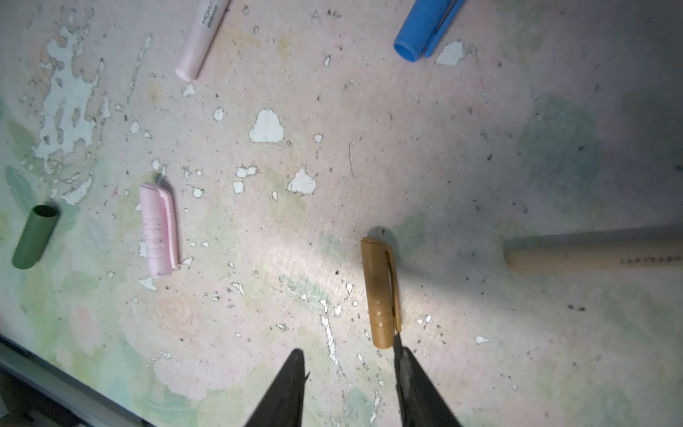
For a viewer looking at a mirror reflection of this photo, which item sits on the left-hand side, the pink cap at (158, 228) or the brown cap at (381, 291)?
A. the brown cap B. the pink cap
A
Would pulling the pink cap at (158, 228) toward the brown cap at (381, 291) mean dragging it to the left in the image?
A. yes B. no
B
